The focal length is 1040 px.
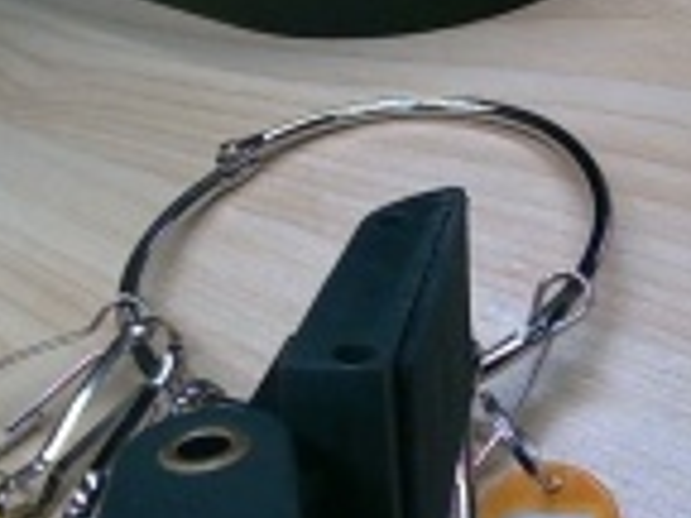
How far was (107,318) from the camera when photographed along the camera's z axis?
20.2cm

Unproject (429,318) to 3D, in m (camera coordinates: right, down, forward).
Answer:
(0.007, 0.005, 0.086)

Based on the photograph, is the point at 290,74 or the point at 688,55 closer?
the point at 688,55

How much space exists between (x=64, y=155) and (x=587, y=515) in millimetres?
139

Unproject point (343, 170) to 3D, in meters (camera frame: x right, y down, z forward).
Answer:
(0.001, -0.018, 0.213)

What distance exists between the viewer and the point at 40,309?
20.7cm

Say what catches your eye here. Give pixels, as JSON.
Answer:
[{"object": "ring", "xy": [362, 136]}]

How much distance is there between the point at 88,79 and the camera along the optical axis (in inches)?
9.92

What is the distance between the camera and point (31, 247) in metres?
0.22

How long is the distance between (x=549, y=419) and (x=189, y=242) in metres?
0.08

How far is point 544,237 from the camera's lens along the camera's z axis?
0.623ft

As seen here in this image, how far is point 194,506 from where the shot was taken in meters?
0.07

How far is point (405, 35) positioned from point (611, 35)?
0.154 feet

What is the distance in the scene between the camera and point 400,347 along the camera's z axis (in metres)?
0.08

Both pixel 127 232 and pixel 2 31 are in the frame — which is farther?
pixel 2 31

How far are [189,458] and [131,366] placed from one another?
0.12m

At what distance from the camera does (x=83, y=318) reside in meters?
0.20

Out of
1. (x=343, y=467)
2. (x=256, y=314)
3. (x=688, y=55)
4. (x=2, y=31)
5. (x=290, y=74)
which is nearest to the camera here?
(x=343, y=467)
